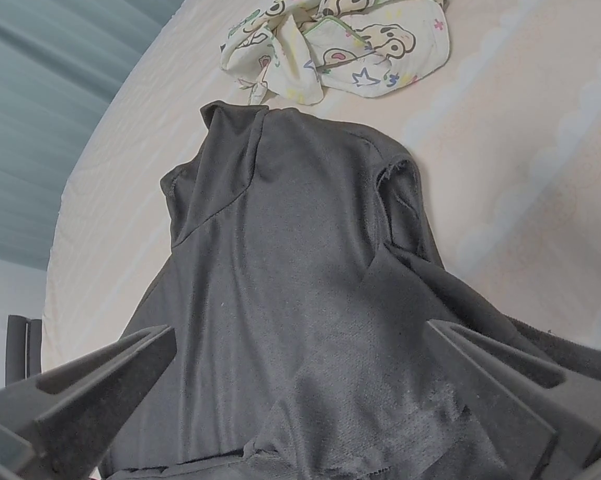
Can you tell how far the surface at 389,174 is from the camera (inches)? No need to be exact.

roughly 6 inches

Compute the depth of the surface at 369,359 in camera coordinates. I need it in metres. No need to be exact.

roughly 0.14 metres

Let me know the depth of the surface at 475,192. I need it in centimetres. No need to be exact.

roughly 13 centimetres

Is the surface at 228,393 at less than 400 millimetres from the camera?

yes

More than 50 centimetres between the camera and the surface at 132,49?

yes

